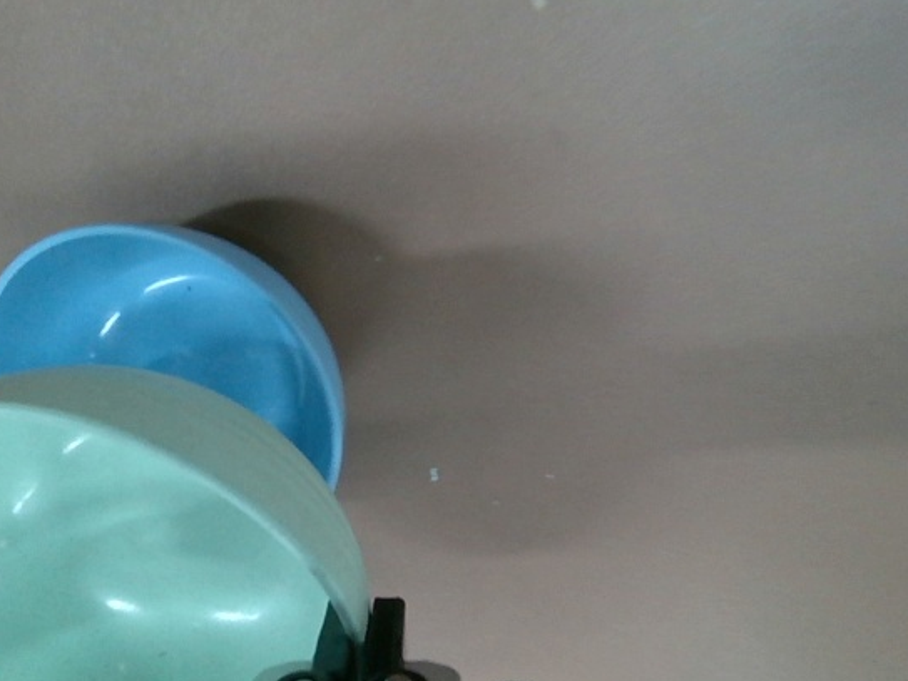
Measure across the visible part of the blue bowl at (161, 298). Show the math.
Physical span: about 10.9 cm
Opposite edges: (0, 276), (340, 382)
Apparent span = sqrt((340 - 0)^2 + (382 - 276)^2) = 356 px
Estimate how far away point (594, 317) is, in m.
0.235
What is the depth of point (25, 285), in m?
0.205
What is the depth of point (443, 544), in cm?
29.1
